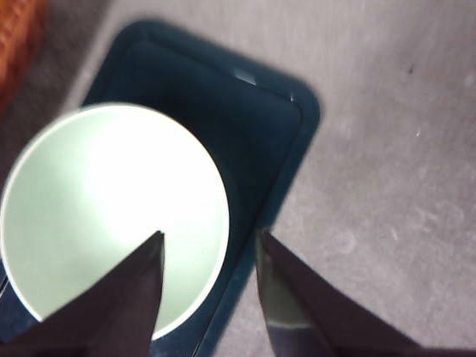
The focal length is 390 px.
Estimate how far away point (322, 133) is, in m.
0.27
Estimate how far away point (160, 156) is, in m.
0.26
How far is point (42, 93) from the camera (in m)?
0.29
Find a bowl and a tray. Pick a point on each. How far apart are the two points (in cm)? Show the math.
Bowl: at (114, 172), depth: about 25.6 cm
Tray: at (254, 116), depth: about 27.1 cm
Offset in the image plane: about 10.2 cm
Depth offset = 27.1 - 25.6 = 1.5 cm
Straight-line distance = sqrt(offset in the image plane^2 + depth offset^2) = sqrt(10.2^2 + 1.5^2) = 10.3 cm
